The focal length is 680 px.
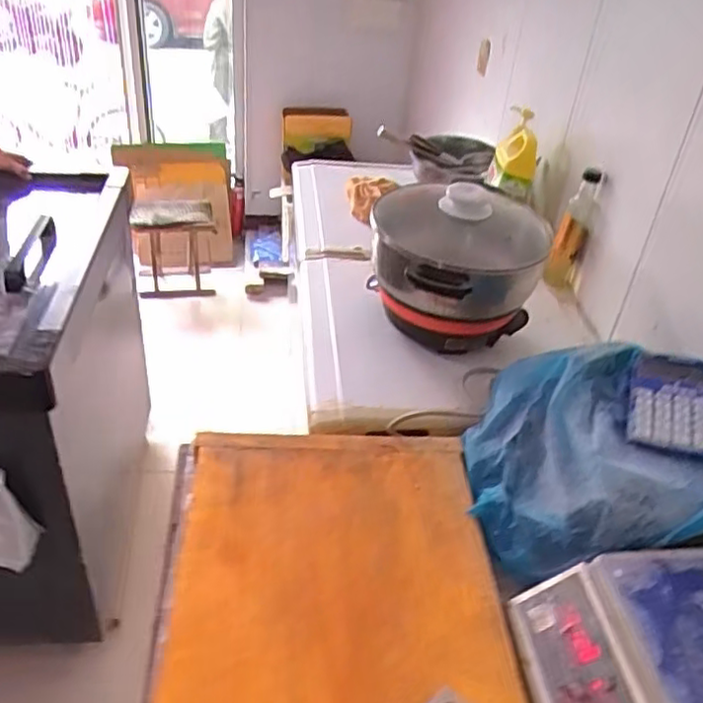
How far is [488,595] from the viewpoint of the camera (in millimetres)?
756

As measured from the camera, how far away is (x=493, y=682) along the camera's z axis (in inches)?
26.72

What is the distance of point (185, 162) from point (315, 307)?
4.797ft

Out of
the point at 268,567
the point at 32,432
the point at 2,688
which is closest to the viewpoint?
the point at 268,567

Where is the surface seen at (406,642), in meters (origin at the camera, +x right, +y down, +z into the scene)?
(0.057, 0.300, 0.698)

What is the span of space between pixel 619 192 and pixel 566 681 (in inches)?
32.10

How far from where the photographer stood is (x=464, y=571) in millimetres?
771

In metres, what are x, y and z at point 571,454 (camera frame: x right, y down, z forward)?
(0.267, 0.125, 0.820)

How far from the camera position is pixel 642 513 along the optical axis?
757 mm

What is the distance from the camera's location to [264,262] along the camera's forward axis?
9.447 ft

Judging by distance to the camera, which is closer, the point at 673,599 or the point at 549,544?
the point at 673,599

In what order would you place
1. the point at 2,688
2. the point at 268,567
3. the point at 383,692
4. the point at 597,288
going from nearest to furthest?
the point at 383,692 < the point at 268,567 < the point at 597,288 < the point at 2,688

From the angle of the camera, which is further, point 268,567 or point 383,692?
point 268,567

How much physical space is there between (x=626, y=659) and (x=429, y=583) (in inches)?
8.27

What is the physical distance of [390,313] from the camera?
1.136 metres

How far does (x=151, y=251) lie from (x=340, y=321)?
1600 mm

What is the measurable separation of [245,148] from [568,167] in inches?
62.20

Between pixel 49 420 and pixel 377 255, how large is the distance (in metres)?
0.591

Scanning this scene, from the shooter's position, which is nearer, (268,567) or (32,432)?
(268,567)

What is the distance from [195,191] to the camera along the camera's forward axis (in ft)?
8.283

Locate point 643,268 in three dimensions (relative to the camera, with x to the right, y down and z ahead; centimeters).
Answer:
(50.3, -14.4, 116.6)

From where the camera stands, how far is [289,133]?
2.547 m

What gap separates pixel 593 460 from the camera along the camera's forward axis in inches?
31.09
